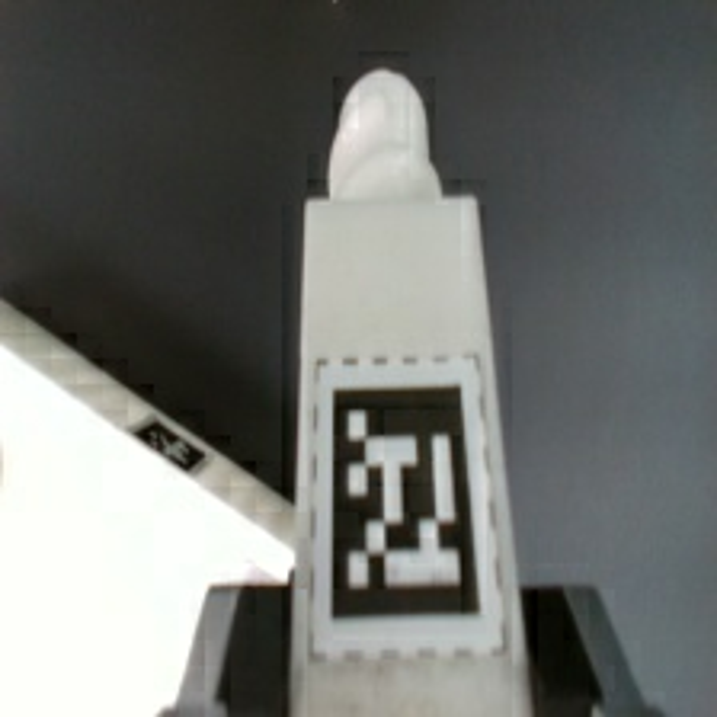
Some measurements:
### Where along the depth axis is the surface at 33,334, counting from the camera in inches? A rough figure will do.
7 in

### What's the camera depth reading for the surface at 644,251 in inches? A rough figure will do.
7 in

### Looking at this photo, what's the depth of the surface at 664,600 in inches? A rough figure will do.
7 in

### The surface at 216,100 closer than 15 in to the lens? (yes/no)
yes

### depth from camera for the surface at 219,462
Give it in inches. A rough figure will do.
7 in

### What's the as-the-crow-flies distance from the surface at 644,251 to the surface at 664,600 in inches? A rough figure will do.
3 in

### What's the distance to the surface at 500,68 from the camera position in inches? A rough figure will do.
7 in

